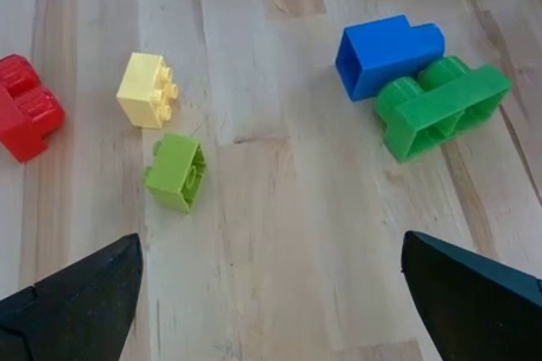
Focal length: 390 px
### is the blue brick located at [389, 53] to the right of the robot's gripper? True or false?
true

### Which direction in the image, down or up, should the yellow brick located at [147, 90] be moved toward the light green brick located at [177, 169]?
down

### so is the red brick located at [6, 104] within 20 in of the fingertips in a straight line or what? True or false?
true

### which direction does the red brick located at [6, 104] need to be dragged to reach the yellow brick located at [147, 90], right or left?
right

